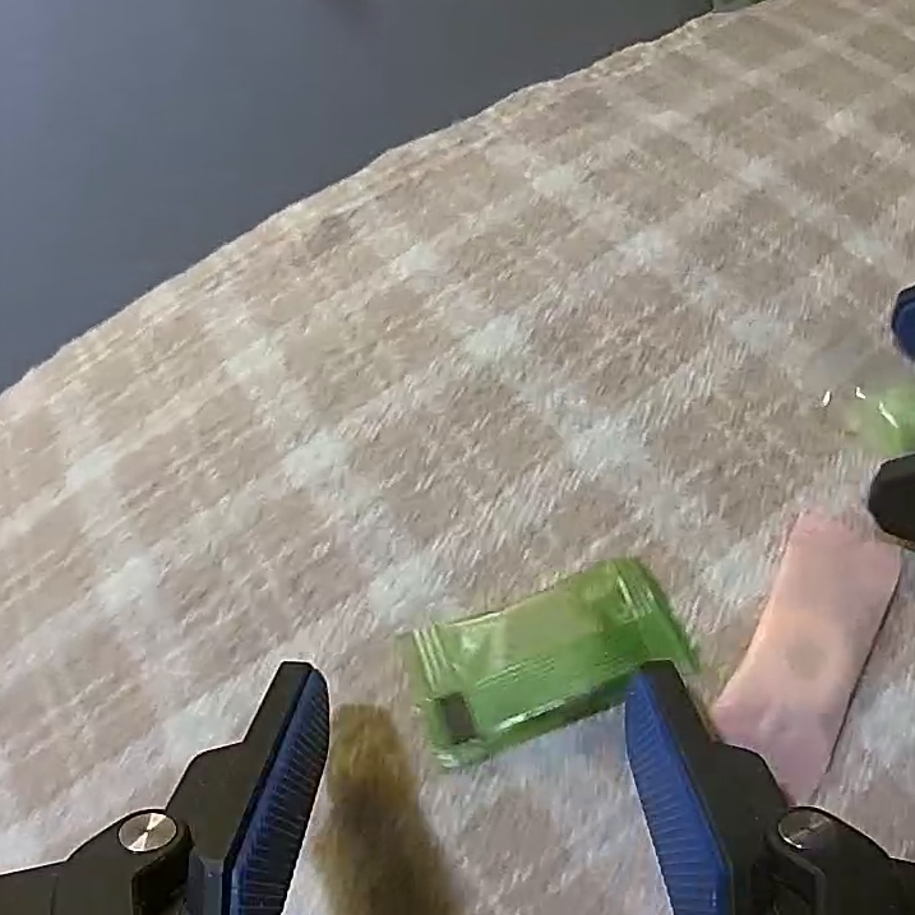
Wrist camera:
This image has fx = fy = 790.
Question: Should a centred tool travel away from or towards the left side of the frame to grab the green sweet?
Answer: Away from

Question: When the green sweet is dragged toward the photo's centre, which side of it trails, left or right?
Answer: Right

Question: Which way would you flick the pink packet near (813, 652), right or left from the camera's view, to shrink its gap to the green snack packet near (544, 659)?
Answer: Left

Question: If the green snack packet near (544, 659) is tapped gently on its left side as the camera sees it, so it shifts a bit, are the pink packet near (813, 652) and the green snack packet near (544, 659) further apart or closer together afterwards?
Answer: Closer together

